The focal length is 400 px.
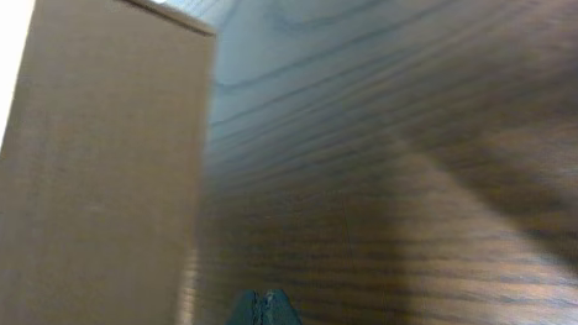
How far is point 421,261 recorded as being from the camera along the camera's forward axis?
0.447 ft

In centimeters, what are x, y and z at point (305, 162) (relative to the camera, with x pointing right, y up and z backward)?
(0.7, 0.0, -18.6)

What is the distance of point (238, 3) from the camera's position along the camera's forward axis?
246 millimetres

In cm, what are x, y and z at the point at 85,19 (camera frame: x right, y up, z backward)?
(-5.0, 3.5, -9.5)

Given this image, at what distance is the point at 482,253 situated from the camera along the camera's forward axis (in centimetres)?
12.1

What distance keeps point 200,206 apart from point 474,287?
189 millimetres

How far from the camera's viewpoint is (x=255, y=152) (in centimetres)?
22.0

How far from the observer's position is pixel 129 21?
0.330 ft

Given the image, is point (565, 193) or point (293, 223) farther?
point (293, 223)

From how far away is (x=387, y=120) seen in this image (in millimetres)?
151

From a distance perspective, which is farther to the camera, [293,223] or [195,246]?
[195,246]

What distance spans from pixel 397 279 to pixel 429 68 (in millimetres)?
74

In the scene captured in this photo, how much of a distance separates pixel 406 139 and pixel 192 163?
3.07 inches

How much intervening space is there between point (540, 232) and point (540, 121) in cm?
3.0

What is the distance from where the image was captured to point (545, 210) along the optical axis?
0.357 ft

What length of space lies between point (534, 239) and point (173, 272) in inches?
3.75

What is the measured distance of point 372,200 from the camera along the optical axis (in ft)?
0.507

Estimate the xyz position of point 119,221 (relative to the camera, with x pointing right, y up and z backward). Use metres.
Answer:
(-0.041, -0.014, -0.093)

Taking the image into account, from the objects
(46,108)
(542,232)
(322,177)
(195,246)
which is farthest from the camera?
(195,246)

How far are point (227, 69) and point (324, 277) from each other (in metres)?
0.143

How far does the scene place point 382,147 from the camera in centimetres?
15.2

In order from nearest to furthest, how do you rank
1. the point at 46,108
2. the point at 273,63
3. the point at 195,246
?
1. the point at 46,108
2. the point at 273,63
3. the point at 195,246

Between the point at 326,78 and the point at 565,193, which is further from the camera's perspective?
the point at 326,78
